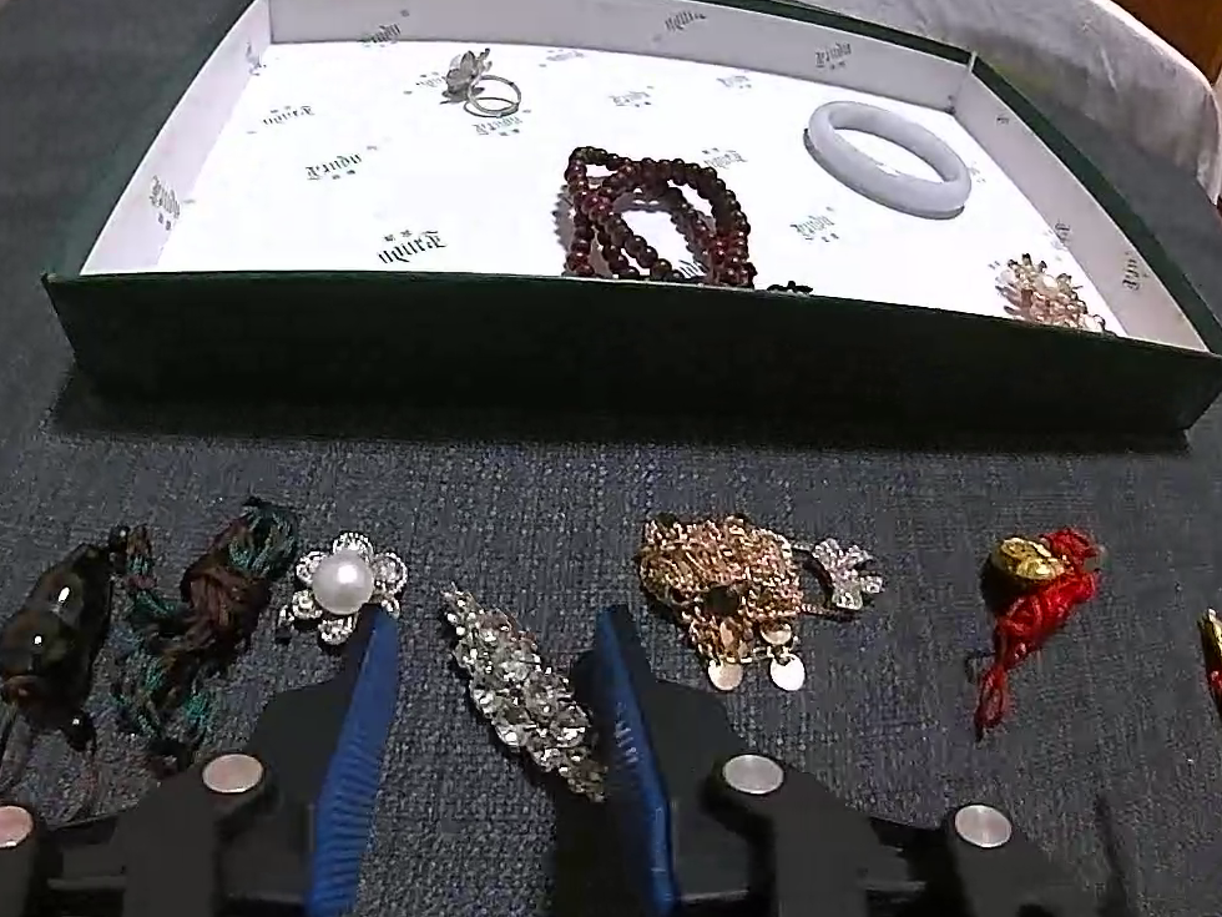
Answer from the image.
If a robot sorting these two by position mixed up its rule and ordered them right-to-left instead of left-to-right, which comes first, the red tassel charm or the dark bead pendant?
=> the red tassel charm
Reading the image line by line, starting at the top like a page of text, which of the gold brooch at (1043, 291) or the pearl flower brooch at (342, 590) comes later?
=> the pearl flower brooch
In the OpenGL convention, where the camera looks down the negative z axis, which object has a z value nearer to zero, the gold brooch at (1043, 291) or the crystal brooch at (523, 709)?
=> the crystal brooch
If you trim the photo inward from its right edge, which gets cut off first, the pearl flower brooch at (342, 590) or the dark bead pendant?
=> the pearl flower brooch
After img = np.fliplr(img), which side of the pearl flower brooch at (342, 590) is the gold brooch at (1043, 291) on, right or left?
=> left
Sweeping your eyes across the image from left to right, which do you reach first, the red tassel charm or the crystal brooch at (523, 709)?
=> the crystal brooch
